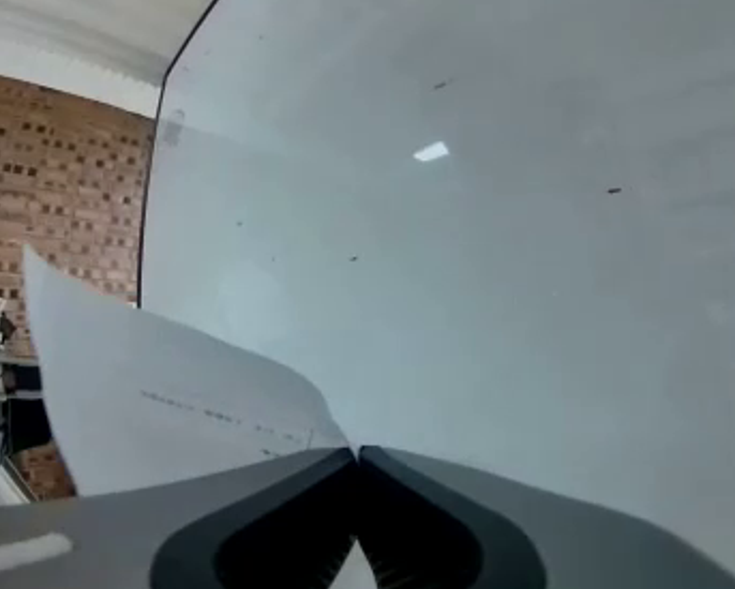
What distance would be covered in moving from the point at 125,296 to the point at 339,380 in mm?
1867

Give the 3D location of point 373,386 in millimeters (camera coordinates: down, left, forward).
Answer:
(47, -3, 162)

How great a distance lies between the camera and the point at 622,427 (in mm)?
91

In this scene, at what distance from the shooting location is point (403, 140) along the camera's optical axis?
154 millimetres

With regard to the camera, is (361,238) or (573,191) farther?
(361,238)

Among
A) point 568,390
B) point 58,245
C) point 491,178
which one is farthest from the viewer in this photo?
point 58,245

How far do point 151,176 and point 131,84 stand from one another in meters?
1.773

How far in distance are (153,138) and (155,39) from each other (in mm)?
1612

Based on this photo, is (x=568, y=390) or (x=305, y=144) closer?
(x=568, y=390)

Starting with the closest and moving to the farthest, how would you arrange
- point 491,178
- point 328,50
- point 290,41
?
point 491,178, point 328,50, point 290,41

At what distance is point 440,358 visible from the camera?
0.139 metres

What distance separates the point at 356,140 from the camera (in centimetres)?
17.5

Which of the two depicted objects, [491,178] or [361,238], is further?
[361,238]

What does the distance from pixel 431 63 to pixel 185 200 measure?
0.337 m

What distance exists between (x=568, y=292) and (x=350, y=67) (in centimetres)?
18.2

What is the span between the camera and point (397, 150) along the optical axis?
0.514ft

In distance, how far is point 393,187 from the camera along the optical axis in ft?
0.517

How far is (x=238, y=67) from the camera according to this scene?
11.48 inches

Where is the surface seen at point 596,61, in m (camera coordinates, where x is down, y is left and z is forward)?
(-0.091, -0.090, 0.095)

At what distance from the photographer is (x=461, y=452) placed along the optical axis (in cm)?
13.0

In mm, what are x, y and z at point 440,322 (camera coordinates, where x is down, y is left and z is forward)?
(12, -32, 140)

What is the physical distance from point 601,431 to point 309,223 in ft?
0.600

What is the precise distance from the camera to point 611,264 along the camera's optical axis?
9.6 centimetres
